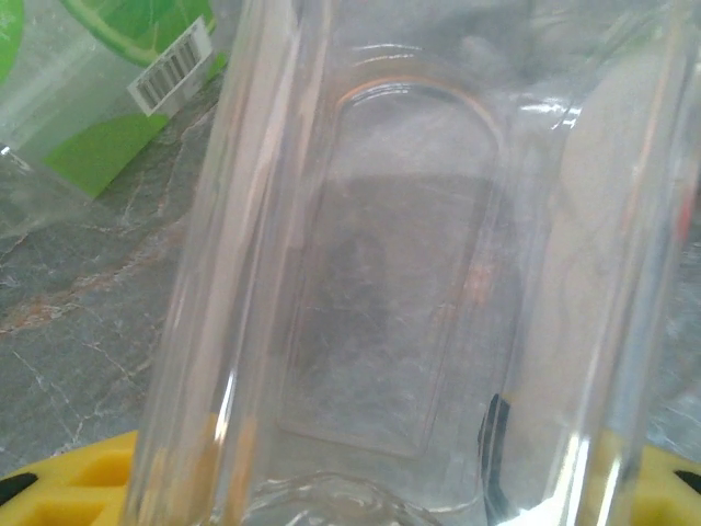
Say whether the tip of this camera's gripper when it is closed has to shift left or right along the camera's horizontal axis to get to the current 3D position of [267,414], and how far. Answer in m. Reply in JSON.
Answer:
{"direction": "left", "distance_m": 0.029}

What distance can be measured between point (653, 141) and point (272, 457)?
218 mm

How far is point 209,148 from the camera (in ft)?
0.565

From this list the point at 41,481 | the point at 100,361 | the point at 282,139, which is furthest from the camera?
the point at 282,139

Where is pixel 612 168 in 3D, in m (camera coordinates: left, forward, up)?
(-0.122, 0.195, 0.044)

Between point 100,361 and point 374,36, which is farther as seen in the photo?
point 374,36

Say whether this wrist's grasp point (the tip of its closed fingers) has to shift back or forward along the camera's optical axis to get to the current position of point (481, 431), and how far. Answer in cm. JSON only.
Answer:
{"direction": "back", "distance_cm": 1.9}

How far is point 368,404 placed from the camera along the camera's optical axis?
160 mm

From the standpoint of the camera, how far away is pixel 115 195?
0.165 m

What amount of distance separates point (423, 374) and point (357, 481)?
0.149 ft

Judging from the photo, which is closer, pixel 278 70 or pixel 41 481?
pixel 41 481

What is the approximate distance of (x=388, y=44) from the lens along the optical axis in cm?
19.0

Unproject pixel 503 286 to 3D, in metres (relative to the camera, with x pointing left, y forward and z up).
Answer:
(-0.064, 0.175, -0.009)

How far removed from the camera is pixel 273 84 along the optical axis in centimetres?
18.1

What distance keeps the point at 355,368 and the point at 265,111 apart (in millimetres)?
110

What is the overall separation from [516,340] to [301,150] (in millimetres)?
116

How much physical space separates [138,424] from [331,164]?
121mm

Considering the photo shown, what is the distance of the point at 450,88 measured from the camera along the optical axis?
0.189 m

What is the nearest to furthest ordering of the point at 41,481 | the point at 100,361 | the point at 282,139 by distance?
the point at 41,481, the point at 100,361, the point at 282,139

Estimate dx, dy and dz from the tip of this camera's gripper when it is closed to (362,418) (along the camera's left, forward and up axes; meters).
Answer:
(-0.005, 0.066, -0.022)

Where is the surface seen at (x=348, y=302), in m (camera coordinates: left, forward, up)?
(-0.001, 0.167, -0.015)

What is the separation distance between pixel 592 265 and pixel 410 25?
0.134 meters

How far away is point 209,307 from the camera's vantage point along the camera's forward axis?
163mm

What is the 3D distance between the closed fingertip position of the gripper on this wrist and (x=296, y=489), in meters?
0.075

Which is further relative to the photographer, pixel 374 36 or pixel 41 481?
pixel 374 36

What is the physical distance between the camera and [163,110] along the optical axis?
0.153 meters

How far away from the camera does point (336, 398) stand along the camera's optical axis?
16.0 centimetres
